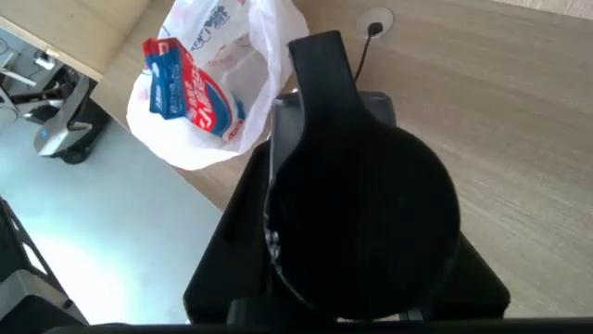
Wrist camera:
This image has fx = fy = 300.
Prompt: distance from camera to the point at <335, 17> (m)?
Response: 0.529 m

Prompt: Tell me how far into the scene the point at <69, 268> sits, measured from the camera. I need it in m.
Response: 1.658 m

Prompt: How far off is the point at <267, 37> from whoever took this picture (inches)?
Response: 18.3 in

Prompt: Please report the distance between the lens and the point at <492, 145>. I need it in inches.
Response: 14.7 in

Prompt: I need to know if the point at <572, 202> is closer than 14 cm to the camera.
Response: no

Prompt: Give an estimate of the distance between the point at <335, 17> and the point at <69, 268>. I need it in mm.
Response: 1934 mm

